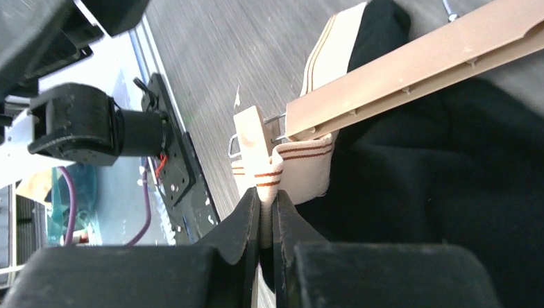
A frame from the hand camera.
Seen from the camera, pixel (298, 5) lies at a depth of twenty-five centimetres.
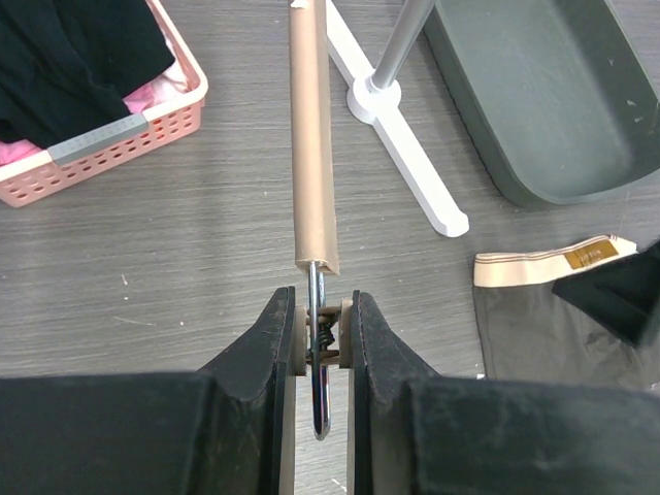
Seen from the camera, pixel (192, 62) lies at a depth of forty centimetres.
